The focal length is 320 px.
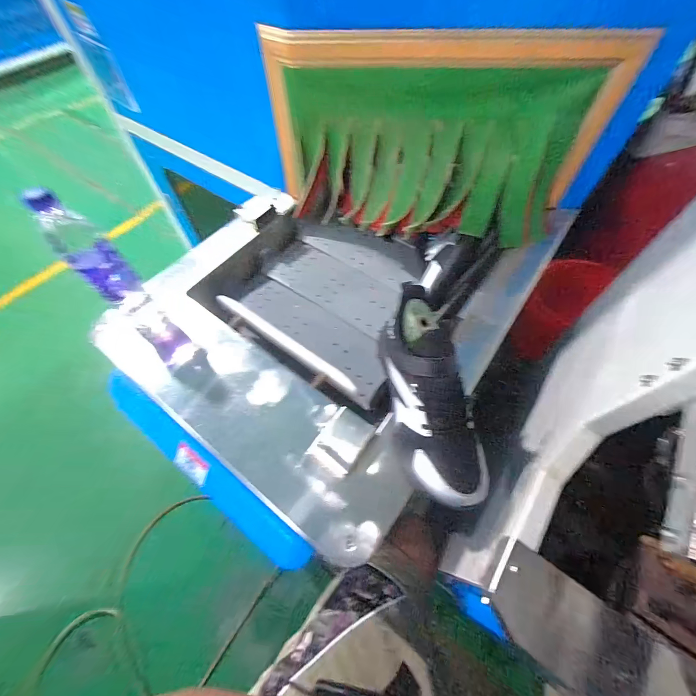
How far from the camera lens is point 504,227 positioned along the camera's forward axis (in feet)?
2.07

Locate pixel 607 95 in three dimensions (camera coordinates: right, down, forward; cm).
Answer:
(41.6, -40.5, 51.0)

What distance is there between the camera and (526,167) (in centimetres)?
57.4

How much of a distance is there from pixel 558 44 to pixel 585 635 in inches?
32.09

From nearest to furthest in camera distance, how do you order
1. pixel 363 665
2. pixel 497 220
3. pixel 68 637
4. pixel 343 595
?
1. pixel 363 665
2. pixel 343 595
3. pixel 497 220
4. pixel 68 637

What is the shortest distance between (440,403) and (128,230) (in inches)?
65.34

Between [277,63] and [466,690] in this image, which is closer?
[466,690]

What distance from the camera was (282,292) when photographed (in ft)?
2.21

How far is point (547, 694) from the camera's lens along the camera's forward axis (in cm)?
41.3

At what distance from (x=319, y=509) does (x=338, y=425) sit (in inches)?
4.38

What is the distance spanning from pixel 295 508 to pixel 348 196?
1.998ft

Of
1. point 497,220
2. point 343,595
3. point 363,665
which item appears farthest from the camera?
point 497,220

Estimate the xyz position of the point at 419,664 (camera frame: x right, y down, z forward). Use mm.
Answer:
(101, 448, 450)

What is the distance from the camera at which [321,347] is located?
620mm

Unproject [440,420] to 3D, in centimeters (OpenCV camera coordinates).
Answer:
(11.5, 9.0, 39.5)

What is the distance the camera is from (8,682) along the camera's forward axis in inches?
37.56

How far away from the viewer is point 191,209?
1.17 meters

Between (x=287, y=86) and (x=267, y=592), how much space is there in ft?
4.25

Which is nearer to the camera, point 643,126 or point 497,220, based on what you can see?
point 497,220

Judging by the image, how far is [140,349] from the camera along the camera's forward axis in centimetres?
57.8

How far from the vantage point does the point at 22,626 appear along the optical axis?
1002 millimetres

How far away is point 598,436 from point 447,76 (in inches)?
22.44

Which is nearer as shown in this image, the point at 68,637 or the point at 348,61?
the point at 348,61
